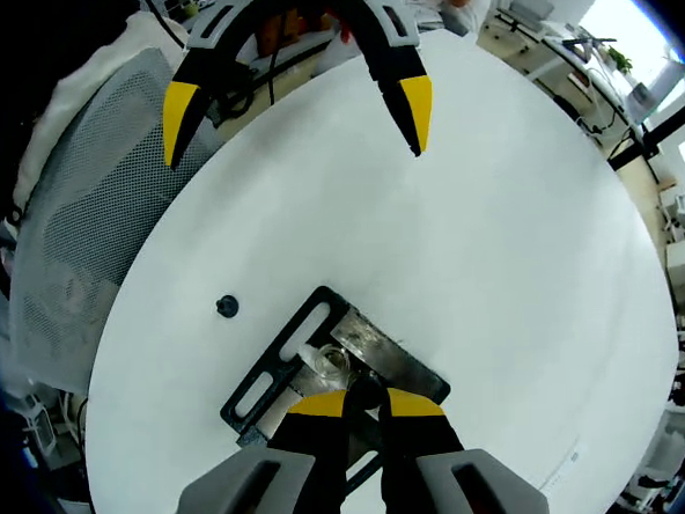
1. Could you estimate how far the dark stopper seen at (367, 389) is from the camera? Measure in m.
Approximately 0.112 metres
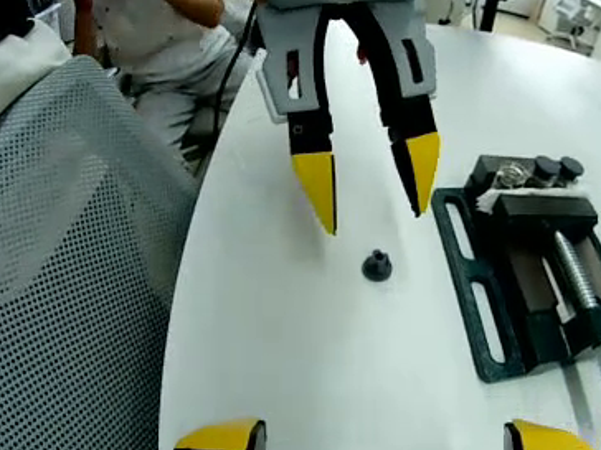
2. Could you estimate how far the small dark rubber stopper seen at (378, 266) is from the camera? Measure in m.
Approximately 0.207 metres
